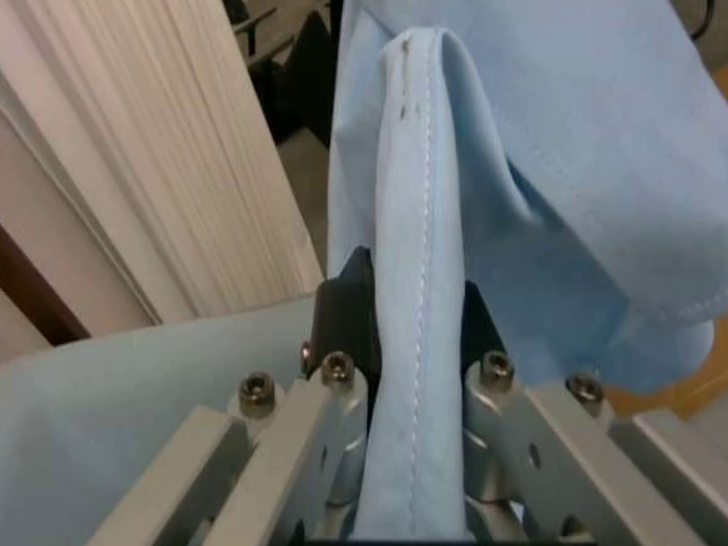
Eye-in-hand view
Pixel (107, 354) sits 55.8 cm from the camera.
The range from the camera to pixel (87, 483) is 54.3 cm.
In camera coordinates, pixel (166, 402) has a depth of 57.2 cm.
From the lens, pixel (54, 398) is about 53.4 cm away.
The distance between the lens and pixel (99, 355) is 55.7 cm.
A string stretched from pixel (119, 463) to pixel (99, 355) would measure 12.5 cm.
